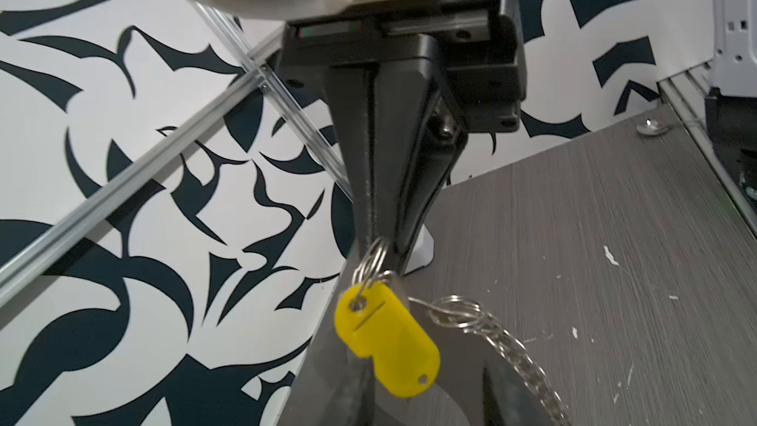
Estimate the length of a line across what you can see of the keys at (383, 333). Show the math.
Real size ≈ 4.6 cm
Opposite edges: (353, 275), (416, 395)
Size in pixels = √((416 − 353)² + (395 − 275)²) = 136 px
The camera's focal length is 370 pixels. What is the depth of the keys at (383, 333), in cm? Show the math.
Depth = focal length × real size ÷ size in pixels = 370 × 4.6 ÷ 136 = 12.5 cm
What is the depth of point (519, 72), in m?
0.153
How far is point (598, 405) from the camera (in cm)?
37.9
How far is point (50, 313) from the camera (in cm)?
46.1
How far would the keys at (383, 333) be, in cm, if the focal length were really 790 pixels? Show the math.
Depth = focal length × real size ÷ size in pixels = 790 × 4.6 ÷ 136 = 26.7 cm
